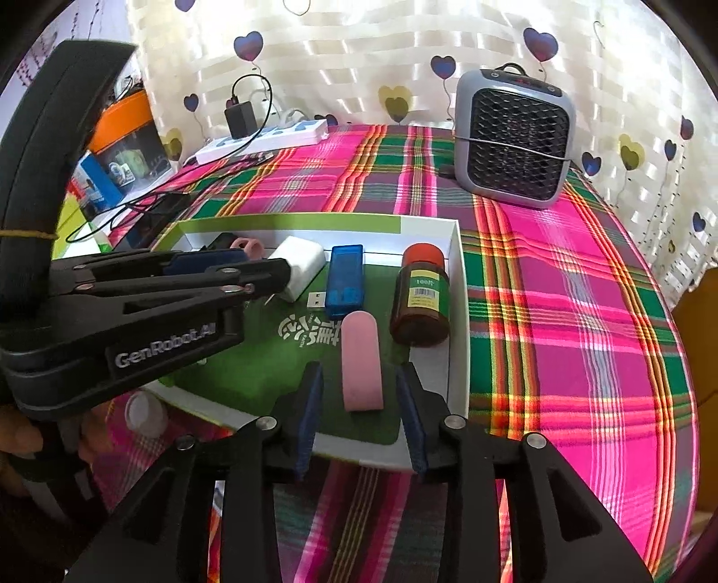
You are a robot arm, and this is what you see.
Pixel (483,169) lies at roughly 21.3 cm from the camera.
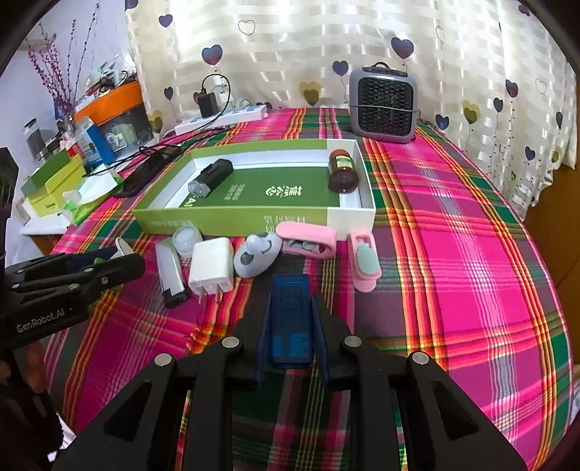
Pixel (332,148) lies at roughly 26.3 cm from the camera.
